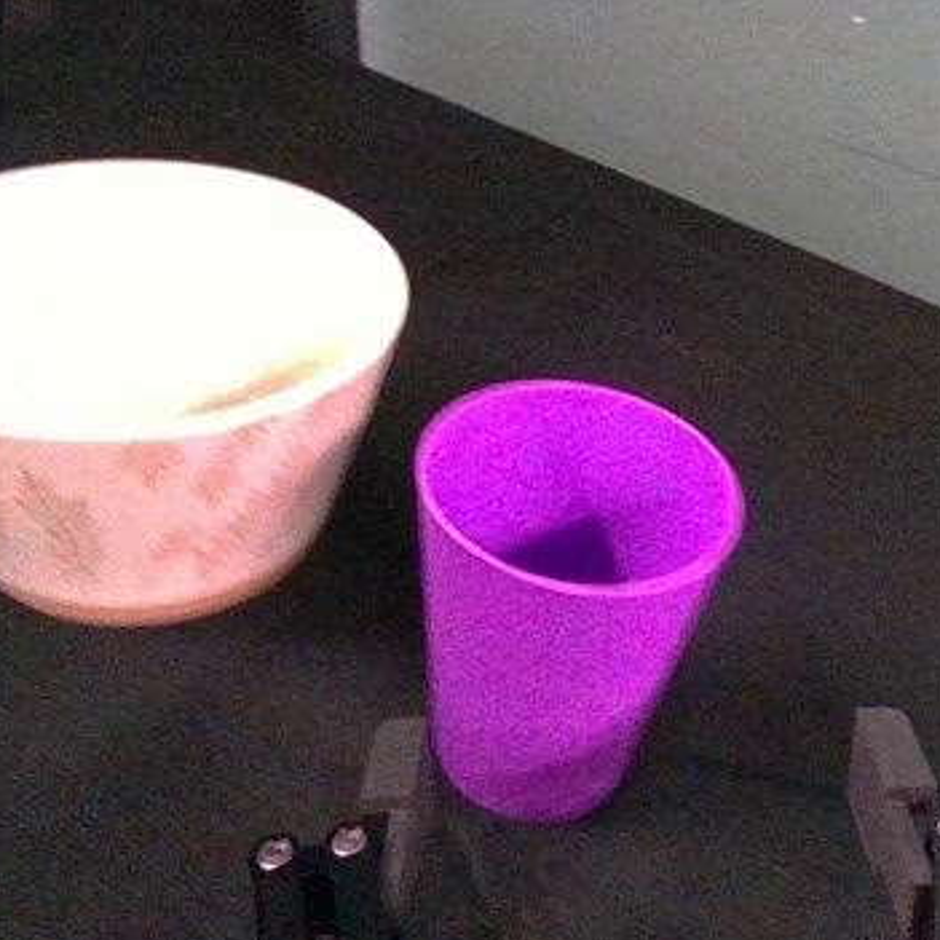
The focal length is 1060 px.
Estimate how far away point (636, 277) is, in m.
0.457
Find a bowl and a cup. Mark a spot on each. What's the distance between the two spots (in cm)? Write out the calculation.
Bowl: pixel (113, 384), depth: about 32.0 cm
Cup: pixel (571, 601), depth: about 18.2 cm
Difference in the image plane: about 14.3 cm
Depth difference = 32.0 - 18.2 = 13.8 cm
Distance = sqrt(difference in the image plane^2 + depth difference^2) = sqrt(14.3^2 + 13.8^2) = 19.9 cm
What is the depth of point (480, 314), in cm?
41.9
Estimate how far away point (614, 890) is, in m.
0.232
